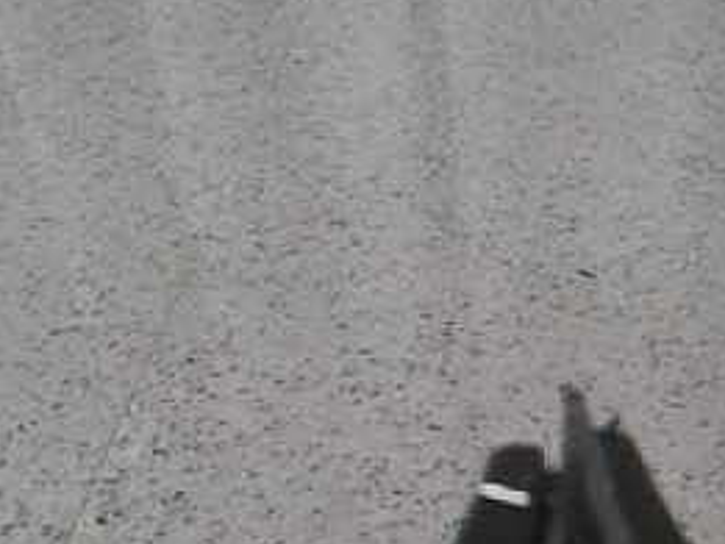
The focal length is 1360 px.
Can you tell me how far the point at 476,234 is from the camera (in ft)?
1.42

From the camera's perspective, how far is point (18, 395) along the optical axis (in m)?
0.40

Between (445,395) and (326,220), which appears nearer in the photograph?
(445,395)

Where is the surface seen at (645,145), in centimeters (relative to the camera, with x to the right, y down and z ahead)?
(9.8, -4.3, 46.4)

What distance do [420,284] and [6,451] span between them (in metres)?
0.12

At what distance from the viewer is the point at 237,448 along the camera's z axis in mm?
365

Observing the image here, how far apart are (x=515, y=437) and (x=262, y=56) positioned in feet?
0.83

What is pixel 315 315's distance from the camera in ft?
1.34

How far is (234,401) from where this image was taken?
381 mm

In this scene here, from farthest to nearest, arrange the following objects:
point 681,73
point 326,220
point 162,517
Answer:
1. point 681,73
2. point 326,220
3. point 162,517

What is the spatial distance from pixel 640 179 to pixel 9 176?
0.22 metres

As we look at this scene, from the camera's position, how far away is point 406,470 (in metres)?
0.35

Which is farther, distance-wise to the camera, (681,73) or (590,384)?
(681,73)

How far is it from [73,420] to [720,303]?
18.1cm

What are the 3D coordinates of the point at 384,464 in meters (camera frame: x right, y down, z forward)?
(0.006, 0.049, 0.352)

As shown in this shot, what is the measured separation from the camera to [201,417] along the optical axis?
37.7 centimetres

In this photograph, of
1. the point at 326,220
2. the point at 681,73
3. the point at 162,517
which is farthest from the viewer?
the point at 681,73

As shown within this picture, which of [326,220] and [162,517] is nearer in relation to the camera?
[162,517]

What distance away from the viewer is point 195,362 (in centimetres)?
39.6

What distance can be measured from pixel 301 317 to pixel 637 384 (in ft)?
0.34

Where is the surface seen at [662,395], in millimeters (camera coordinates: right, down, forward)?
(79, 33, 360)

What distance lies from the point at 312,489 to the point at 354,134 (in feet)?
0.59

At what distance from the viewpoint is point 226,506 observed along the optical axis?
0.35 m
